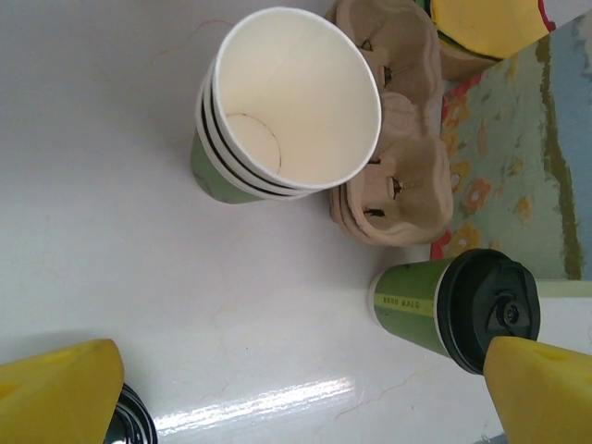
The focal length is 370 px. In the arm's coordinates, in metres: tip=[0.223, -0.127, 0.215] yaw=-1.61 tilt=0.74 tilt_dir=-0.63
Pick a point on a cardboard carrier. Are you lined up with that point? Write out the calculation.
Cardboard carrier: pixel (398, 157)
Where the gripper would land if lowered vertically: (183, 304)
Gap right in the image ≈ 0.182 m
Gap up in the image ≈ 0.126 m
Image right, in the arm's axes = (cos(yaw), sin(yaw)) = (cos(-1.61), sin(-1.61)) = (-0.039, -0.999)
Image up, in the arm's axes = (-sin(yaw), cos(yaw)) = (0.999, -0.039)
Move = gap right × image right + gap up × image up = 0.182 × (-0.039, -0.999) + 0.126 × (0.999, -0.039) = (0.119, -0.187) m
Target = tip + move = (0.223, -0.127) + (0.119, -0.187) = (0.342, -0.314) m
Length of the move = √(0.119² + (-0.187)²) = 0.222 m
Lined up (within 0.02 m)? 0.222 ≥ 0.02, so no
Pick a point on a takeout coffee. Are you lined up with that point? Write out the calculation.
Takeout coffee: pixel (462, 306)
Where the gripper would land if lowered vertically: (183, 304)
Gap right in the image ≈ 0.160 m
Gap up in the image ≈ -0.002 m
Image right, in the arm's axes = (cos(yaw), sin(yaw)) = (cos(-1.61), sin(-1.61)) = (-0.039, -0.999)
Image up, in the arm's axes = (-sin(yaw), cos(yaw)) = (0.999, -0.039)
Move = gap right × image right + gap up × image up = 0.160 × (-0.039, -0.999) + (-0.002) × (0.999, -0.039) = (-0.008, -0.160) m
Target = tip + move = (0.223, -0.127) + (-0.008, -0.160) = (0.215, -0.287) m
Length of the move = √((-0.008)² + (-0.160)²) = 0.160 m
Lined up (within 0.02 m)? 0.160 ≥ 0.02, so no
